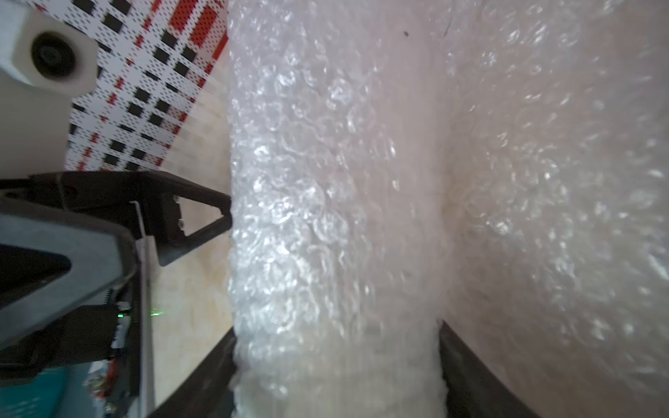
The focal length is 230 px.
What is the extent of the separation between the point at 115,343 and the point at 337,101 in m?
0.410

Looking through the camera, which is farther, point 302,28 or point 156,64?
point 156,64

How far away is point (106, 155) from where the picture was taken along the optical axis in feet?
1.534

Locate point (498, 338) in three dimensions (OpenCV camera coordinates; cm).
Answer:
(6.3, 4.8, 9.0)

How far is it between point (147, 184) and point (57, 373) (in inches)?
21.87

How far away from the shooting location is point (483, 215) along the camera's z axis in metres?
0.103

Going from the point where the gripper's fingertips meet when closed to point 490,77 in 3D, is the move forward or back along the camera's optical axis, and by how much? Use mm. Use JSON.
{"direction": "forward", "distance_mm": 22}

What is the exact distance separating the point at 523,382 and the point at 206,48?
2.014 ft

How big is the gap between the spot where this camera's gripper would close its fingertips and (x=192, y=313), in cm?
21.1

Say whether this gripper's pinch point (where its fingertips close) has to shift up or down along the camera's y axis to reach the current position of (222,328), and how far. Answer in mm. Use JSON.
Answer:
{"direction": "down", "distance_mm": 47}

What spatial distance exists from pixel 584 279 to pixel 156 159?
25.86 inches

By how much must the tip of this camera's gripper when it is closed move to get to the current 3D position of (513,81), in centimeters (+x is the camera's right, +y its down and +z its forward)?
(8.3, -10.5, 1.5)

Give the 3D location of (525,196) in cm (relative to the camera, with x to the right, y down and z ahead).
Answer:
(7.8, -0.4, 9.6)

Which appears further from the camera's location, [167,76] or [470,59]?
[167,76]

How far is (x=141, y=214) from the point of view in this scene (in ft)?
0.588

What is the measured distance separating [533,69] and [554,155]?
0.135 ft

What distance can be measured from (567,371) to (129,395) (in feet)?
1.208

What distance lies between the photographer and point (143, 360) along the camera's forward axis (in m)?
0.268

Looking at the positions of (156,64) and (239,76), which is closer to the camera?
(239,76)

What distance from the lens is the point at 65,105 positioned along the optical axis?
13.1cm

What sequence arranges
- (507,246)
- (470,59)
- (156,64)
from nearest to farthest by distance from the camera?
1. (507,246)
2. (470,59)
3. (156,64)

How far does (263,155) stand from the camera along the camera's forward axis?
0.069 metres

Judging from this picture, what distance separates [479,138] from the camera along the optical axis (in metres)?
0.112

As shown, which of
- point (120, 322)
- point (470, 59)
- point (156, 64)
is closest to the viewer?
point (470, 59)

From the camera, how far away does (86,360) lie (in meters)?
0.282

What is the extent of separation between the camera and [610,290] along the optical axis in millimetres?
76

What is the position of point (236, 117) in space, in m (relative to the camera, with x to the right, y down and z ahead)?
(-0.031, -0.026, 0.074)
